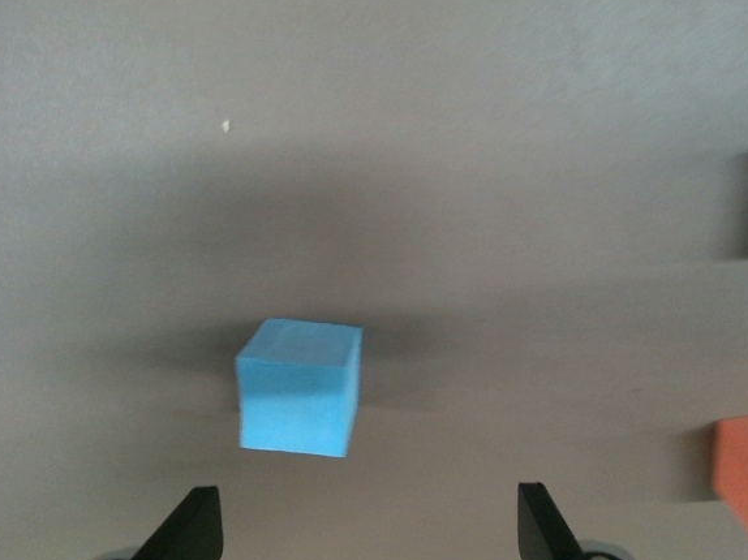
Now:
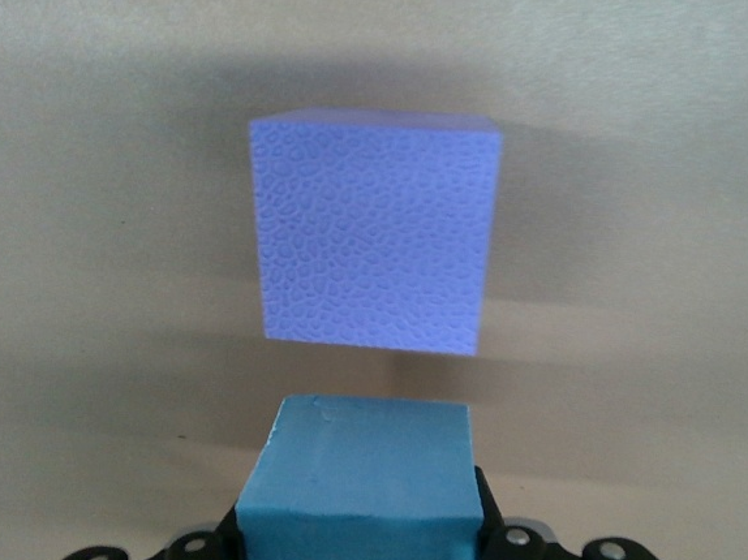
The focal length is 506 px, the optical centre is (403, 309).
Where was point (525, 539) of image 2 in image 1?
on the gripper
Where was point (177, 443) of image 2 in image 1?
[643, 396]
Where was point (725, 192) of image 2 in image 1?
out of view
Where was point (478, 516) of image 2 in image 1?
on the gripper
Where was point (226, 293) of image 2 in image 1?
[711, 273]
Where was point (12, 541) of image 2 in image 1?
[479, 507]
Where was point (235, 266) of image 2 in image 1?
[722, 252]
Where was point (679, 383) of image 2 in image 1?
out of view
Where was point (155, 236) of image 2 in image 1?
[669, 239]
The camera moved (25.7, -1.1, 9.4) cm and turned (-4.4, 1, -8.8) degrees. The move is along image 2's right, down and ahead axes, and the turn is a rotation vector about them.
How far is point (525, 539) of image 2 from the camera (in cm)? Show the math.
Same point in image 1: it moves with the camera, so can't triangulate
Estimated depth ~ 11.3 cm
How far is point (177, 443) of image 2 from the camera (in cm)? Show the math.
Same point in image 1: (643, 396)
Lens distortion: small
Without the rotation = (643, 396) rotated by (4.4, -1, 8.8) degrees = (617, 390)
Disparity in x = 617 - 177 = 440 px
Pixels from centre = 617 - 403 = 214 px
Depth = (focal length * move right - pixels from centre * move ahead) / disparity = (506 * 25.7 - 214 * 9.4) / 440 = (13004.2 - 2011.6) / 440 = 10992.6 / 440 = 25.0 cm
